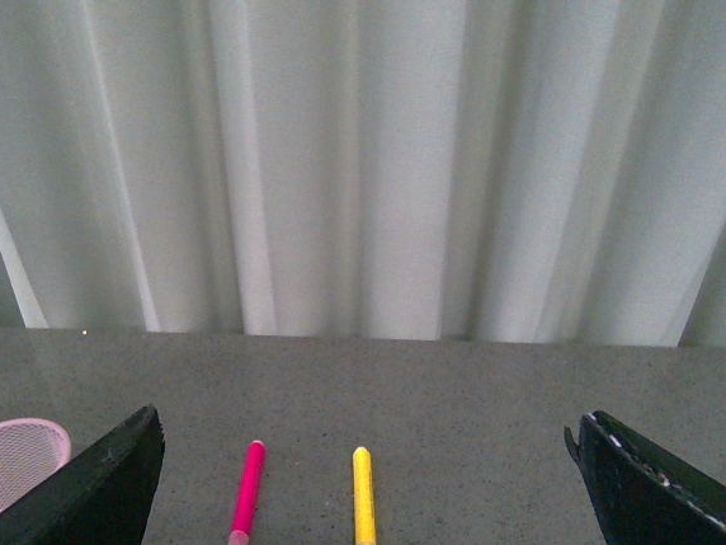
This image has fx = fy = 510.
required lateral move for the pink pen: left
tool-frame up/down offset to the pink pen: down 0.27 m
gripper approach offset of the pink pen: 0.24 m
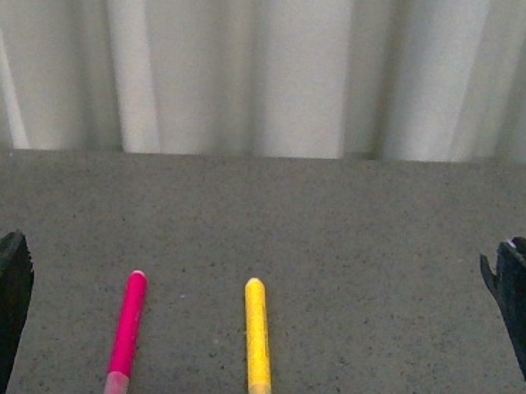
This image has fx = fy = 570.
required lateral move for the pink pen: left
tool-frame up/down offset to the pink pen: down 0.27 m
gripper approach offset of the pink pen: 0.23 m
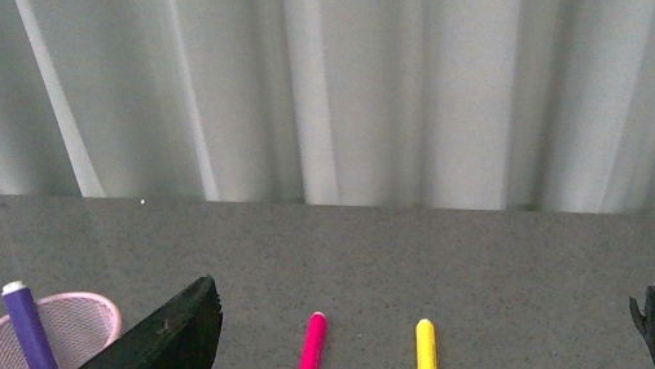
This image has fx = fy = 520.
required lateral move for the purple pen at (20, 302): left
tool-frame up/down offset to the pink pen at (310, 361): down 0.27 m
gripper approach offset of the pink pen at (310, 361): 0.22 m
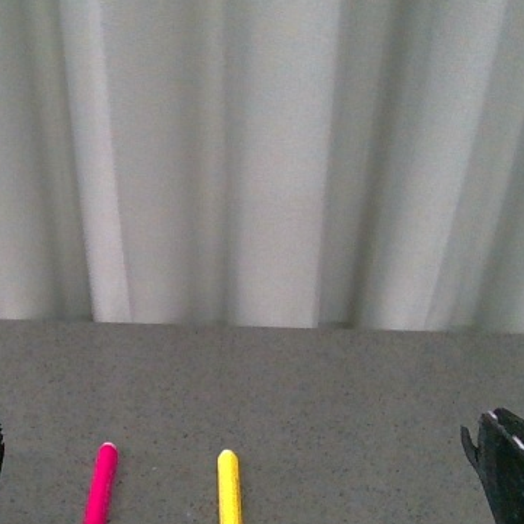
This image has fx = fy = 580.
required lateral move for the pink pen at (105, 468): left
tool-frame up/down offset to the pink pen: down 0.27 m
gripper approach offset of the pink pen: 0.25 m
